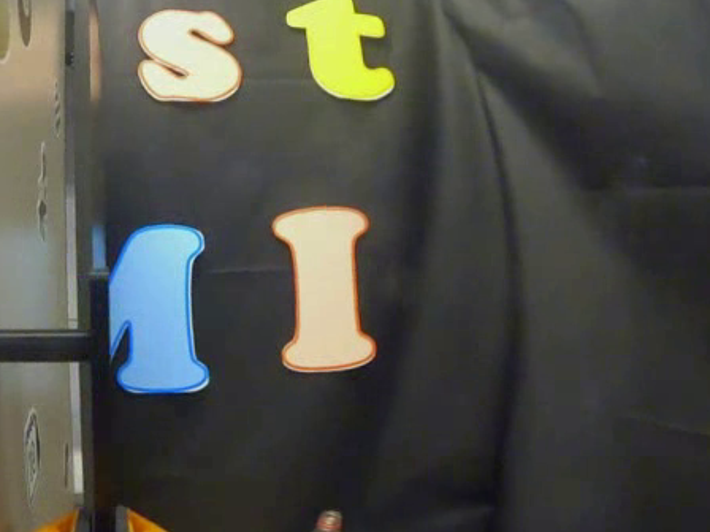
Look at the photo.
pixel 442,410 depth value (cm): 43
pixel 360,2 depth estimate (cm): 43
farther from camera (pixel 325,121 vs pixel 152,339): pixel 325,121
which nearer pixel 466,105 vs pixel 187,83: pixel 187,83
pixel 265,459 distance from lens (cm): 39
